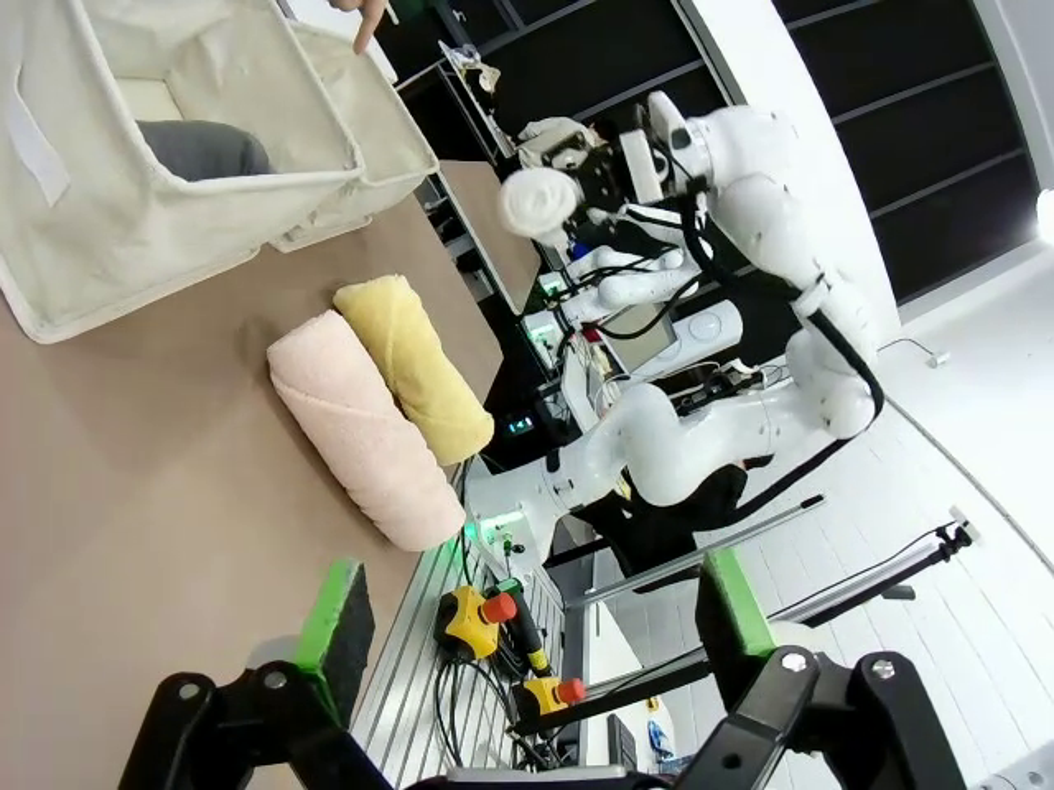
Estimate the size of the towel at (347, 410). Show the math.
True size: about 21.1 cm
Endpoints: (294, 331), (437, 545)
Apparent size = sqrt((437 - 294)^2 + (545 - 331)^2) = 257 px
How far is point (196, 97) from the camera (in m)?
0.439
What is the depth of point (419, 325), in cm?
60.4
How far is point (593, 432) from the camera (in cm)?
103.4
